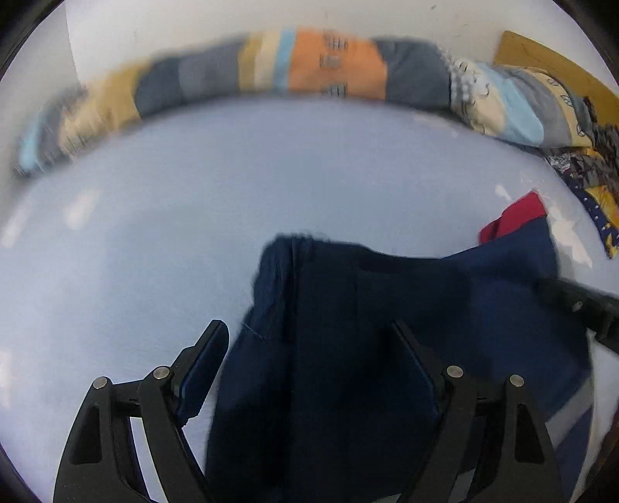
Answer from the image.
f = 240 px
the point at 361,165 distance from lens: 22 cm.
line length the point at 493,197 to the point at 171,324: 33 cm.
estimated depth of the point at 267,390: 10 cm.
